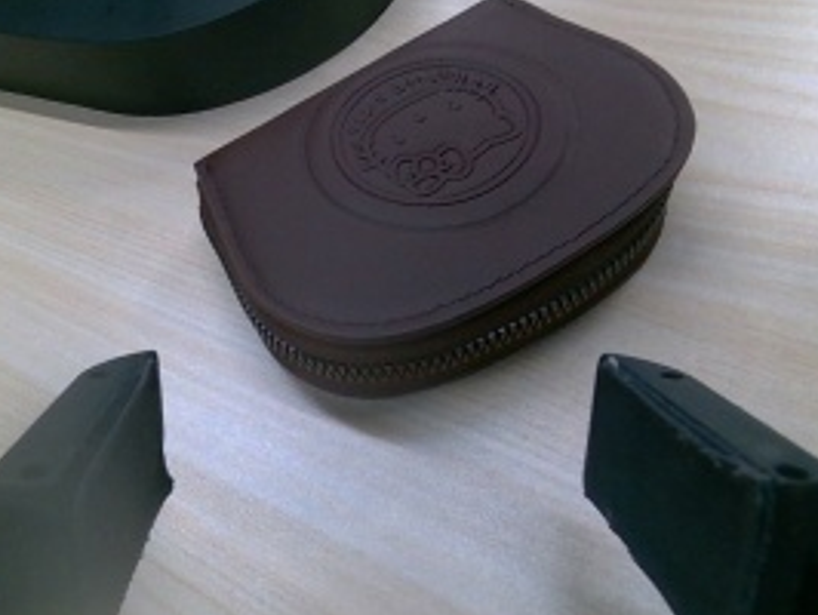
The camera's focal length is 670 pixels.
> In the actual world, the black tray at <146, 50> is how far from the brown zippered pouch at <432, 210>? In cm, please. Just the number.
11.6
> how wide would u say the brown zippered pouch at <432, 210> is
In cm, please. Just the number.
10.8
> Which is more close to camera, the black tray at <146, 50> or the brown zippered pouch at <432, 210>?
brown zippered pouch
